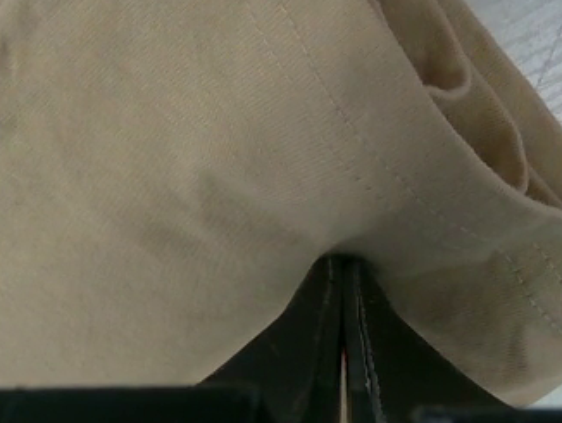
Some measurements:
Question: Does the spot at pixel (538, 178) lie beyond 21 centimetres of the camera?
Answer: No

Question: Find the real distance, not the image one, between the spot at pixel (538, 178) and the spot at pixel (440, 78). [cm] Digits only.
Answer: 2.8

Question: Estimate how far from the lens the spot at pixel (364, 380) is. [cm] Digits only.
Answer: 8.2

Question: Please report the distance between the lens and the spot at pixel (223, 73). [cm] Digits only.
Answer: 12.1

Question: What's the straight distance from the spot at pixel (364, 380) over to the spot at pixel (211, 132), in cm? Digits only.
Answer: 6.0

